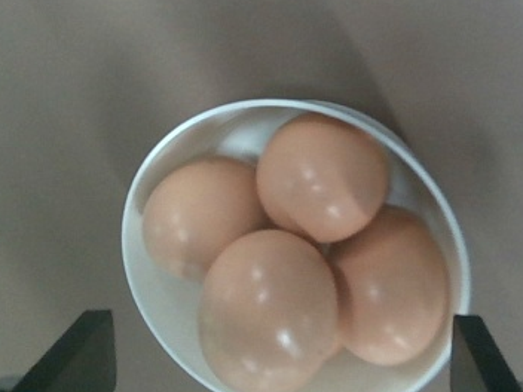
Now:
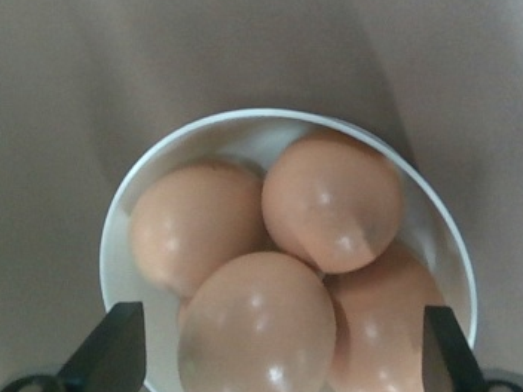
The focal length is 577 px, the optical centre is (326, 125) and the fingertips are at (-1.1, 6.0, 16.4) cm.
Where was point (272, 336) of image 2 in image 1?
[276, 305]
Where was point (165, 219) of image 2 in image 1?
[173, 213]
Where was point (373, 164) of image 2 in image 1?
[353, 138]
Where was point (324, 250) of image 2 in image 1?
[315, 222]
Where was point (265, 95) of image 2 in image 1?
[253, 88]
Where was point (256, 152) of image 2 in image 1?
[248, 141]
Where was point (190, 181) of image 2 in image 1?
[191, 176]
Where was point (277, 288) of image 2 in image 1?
[275, 262]
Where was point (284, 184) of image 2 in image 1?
[273, 167]
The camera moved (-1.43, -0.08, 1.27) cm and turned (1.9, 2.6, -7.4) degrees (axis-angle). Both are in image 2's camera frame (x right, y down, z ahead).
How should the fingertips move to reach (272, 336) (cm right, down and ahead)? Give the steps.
Same point in image 1: (276, 305)
Lens distortion: small
With the camera's turn undone = (276, 305) rotated by (-1.9, -2.6, 7.4) degrees = (224, 317)
Parallax in x = 224 - 272 = -48 px
Pixels from centre = 224 - 326 = -102 px
Depth = (focal length * move right - pixels from centre * move ahead) / parallax = (577 * (-1.43) - (-102) * 1.27) / (-48) = (-825.11 - (-129.54)) / (-48) = -695.57 / (-48) = 14.5 cm
Right of the camera = (x - centre x) * depth / focal length = (272 - 326) * 14.5 / 577 = -1.4 cm
Down from the camera = (y - centre y) * depth / focal length = (336 - 125) * 14.5 / 577 = 5.3 cm
Offset = (right, down, depth) - fingertips = (-1.4, 5.3, 14.5) - (-1.1, 6.0, 16.4) = (-0.3, -0.7, -1.9) cm
If I closed now, would that point be between the fingertips? yes
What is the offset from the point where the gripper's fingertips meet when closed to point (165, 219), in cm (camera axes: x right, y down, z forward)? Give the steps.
Same point in image 1: (173, 213)
Lens distortion: small
With the camera's turn undone = (173, 213) rotated by (-1.9, -2.6, 7.4) degrees = (132, 211)
Parallax in x = 132 - 165 = -33 px
Pixels from centre = 132 - 326 = -194 px
Depth = (focal length * move right - pixels from centre * move ahead) / parallax = (577 * (-1.43) - (-194) * 1.27) / (-33) = (-825.11 - (-246.38)) / (-33) = -578.73 / (-33) = 17.5 cm
Right of the camera = (x - centre x) * depth / focal length = (165 - 326) * 17.5 / 577 = -4.9 cm
Down from the camera = (y - centre y) * depth / focal length = (219 - 125) * 17.5 / 577 = 2.9 cm
Offset = (right, down, depth) - fingertips = (-4.9, 2.9, 17.5) - (-1.1, 6.0, 16.4) = (-3.8, -3.1, 1.1) cm
If I closed now, would that point be between the fingertips? no
